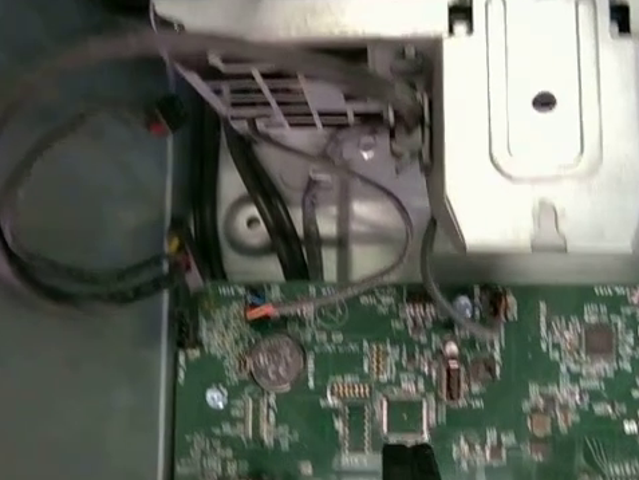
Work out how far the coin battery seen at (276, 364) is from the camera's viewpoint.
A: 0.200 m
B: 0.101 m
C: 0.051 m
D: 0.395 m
A
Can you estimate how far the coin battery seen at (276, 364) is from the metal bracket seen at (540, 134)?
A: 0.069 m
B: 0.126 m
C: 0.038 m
B
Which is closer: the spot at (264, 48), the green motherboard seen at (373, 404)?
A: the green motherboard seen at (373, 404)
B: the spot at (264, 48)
B
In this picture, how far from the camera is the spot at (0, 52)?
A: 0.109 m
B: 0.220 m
A
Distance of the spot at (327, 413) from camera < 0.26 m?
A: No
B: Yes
B
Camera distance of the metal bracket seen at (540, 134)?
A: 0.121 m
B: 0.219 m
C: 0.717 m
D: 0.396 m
A
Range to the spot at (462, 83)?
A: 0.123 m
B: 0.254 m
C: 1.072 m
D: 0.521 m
A
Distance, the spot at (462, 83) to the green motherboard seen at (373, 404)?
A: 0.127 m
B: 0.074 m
A
